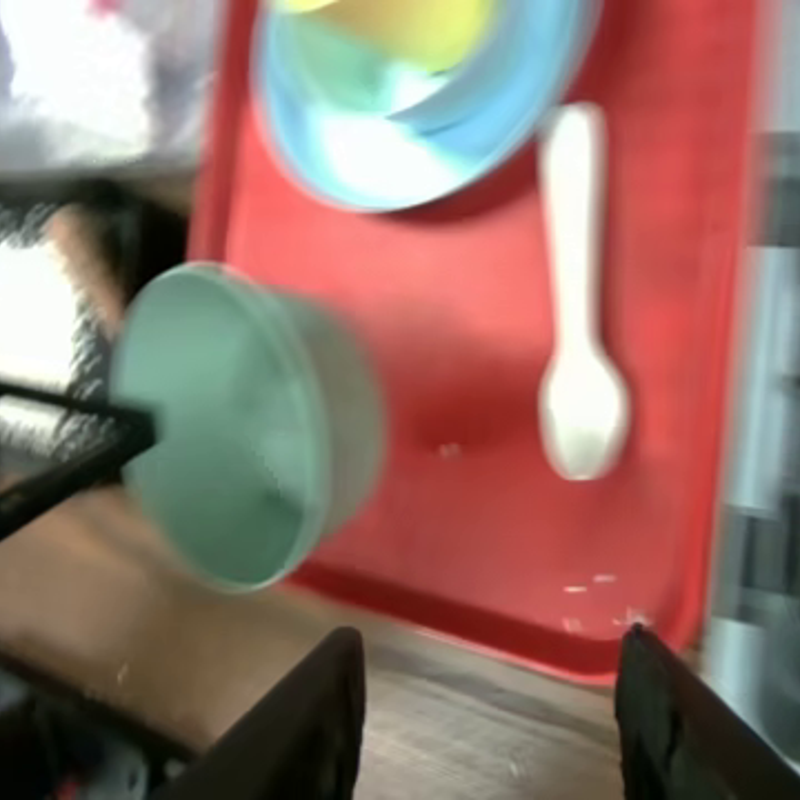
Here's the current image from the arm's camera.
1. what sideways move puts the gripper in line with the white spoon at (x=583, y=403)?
Right 3.6 cm
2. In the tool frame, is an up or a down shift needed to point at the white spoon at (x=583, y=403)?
Down
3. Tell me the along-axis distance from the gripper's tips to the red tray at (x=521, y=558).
18.6 cm
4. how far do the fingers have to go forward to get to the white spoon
19.7 cm
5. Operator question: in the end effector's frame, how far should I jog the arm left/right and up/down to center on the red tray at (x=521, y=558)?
Right 1.2 cm / down 12.4 cm
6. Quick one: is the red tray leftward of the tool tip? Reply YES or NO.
NO
